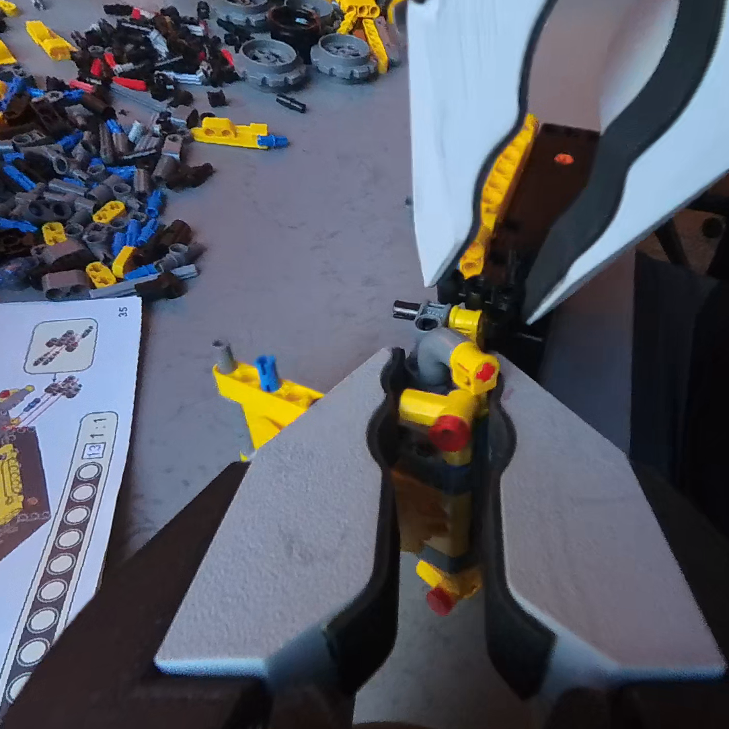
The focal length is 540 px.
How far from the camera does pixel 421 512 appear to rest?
128 mm

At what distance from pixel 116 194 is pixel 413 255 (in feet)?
0.430

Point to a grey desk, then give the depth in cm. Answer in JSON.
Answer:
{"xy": [302, 210], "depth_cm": 27.3}

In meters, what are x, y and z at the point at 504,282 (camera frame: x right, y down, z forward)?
(0.039, -0.022, 0.146)

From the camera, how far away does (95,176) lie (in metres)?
0.267

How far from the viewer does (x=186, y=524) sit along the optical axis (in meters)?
0.086

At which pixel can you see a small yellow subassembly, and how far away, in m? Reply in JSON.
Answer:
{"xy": [261, 399], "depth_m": 0.147}

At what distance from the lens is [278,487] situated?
0.091 metres

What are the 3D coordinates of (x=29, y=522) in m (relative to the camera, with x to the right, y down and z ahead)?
(-0.094, 0.047, 0.170)

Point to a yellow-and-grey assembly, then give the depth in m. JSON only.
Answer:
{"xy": [439, 483], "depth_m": 0.118}

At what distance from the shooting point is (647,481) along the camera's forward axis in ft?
0.273

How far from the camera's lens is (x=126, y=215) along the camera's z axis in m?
0.263

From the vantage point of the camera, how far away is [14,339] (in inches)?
8.51

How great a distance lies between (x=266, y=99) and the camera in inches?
13.06
